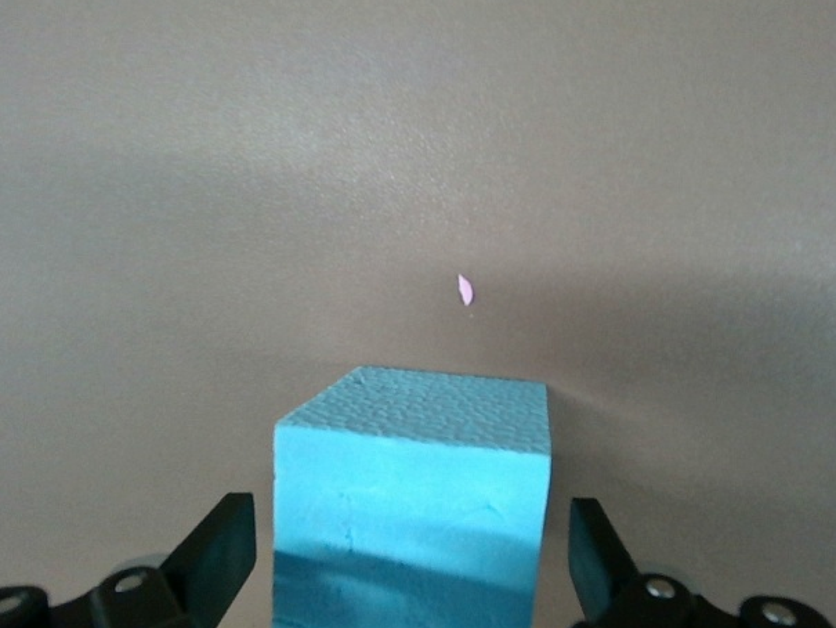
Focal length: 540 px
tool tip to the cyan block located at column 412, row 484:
5.9 cm.
